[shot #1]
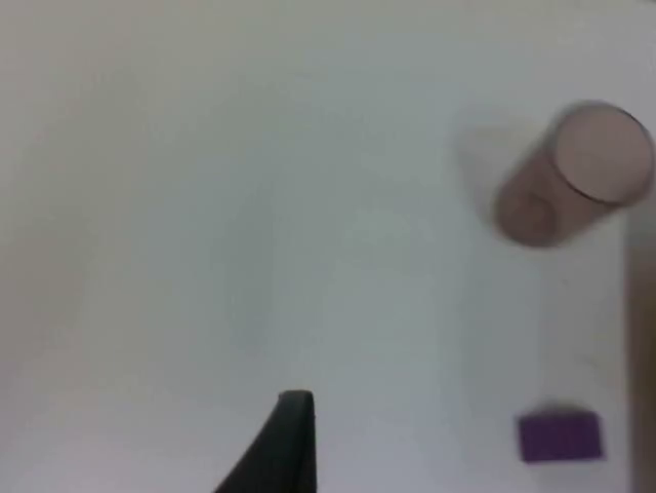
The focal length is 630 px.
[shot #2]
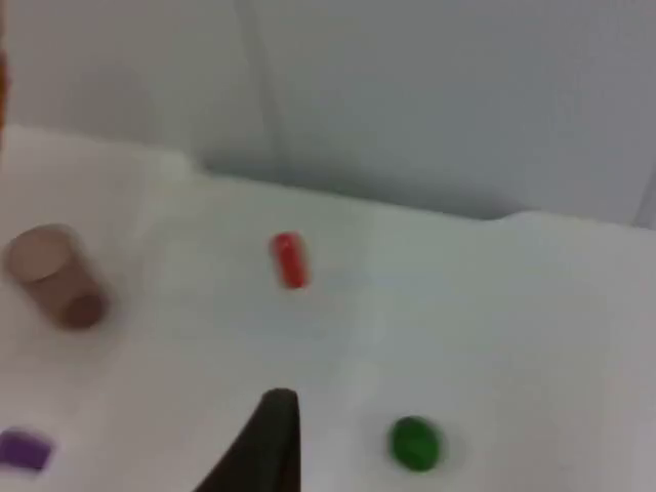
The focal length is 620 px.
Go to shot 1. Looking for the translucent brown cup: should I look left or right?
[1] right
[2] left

1

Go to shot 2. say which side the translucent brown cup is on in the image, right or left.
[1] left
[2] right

1

